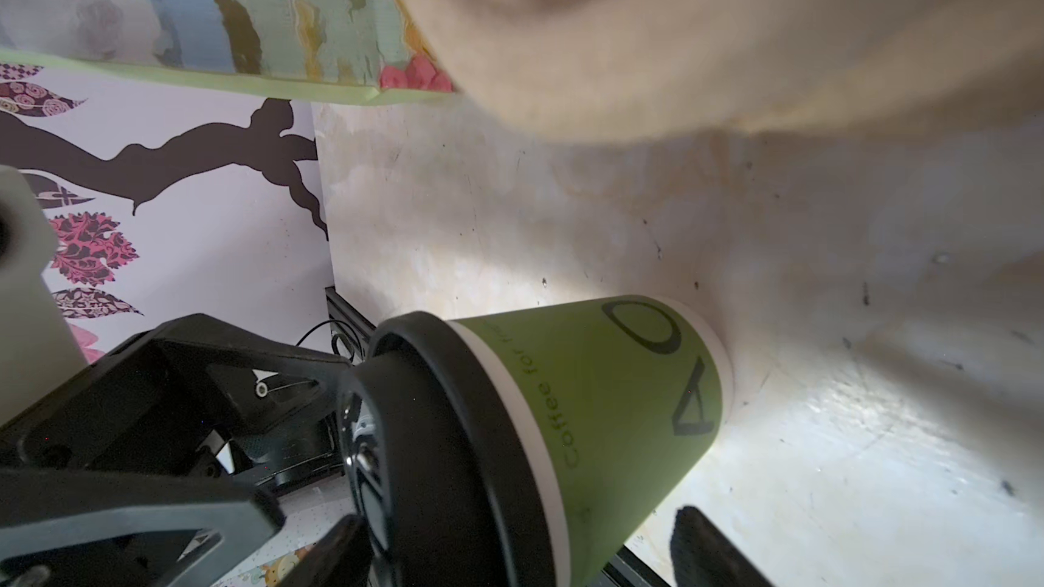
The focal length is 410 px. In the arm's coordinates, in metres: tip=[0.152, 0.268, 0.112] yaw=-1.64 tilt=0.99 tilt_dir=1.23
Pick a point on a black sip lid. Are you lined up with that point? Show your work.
Black sip lid: pixel (439, 477)
Going straight down, the gripper lands at: (513, 531)
Gap right in the image ≈ 0.000 m
Gap up in the image ≈ 0.021 m
Image right, in the arm's axes = (cos(yaw), sin(yaw)) = (cos(-1.64), sin(-1.64)) = (-0.069, -0.998)
Image up, in the arm's axes = (-sin(yaw), cos(yaw)) = (0.998, -0.069)
Move = gap right · image right + gap up · image up = 0.000 · (-0.069, -0.998) + 0.021 · (0.998, -0.069) = (0.021, -0.001) m
Goal = tip + move = (0.152, 0.268) + (0.021, -0.001) = (0.173, 0.267) m
Distance to move = √(0.021² + (-0.001)²) = 0.021 m
Lined up (within 0.02 m)? 0.021 ≥ 0.02, so no
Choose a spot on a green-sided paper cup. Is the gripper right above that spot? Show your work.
Green-sided paper cup: pixel (585, 394)
Going straight down, the gripper lands at: (513, 531)
Gap right in the image ≈ 0.001 m
Gap up in the image ≈ 0.027 m
Image right, in the arm's axes = (cos(yaw), sin(yaw)) = (cos(-1.64), sin(-1.64)) = (-0.069, -0.998)
Image up, in the arm's axes = (-sin(yaw), cos(yaw)) = (0.998, -0.069)
Move = gap right · image right + gap up · image up = 0.001 · (-0.069, -0.998) + 0.027 · (0.998, -0.069) = (0.027, -0.003) m
Goal = tip + move = (0.152, 0.268) + (0.027, -0.003) = (0.179, 0.265) m
Distance to move = √(0.027² + (-0.003)²) = 0.027 m
Lined up (within 0.02 m)? 0.027 ≥ 0.02, so no
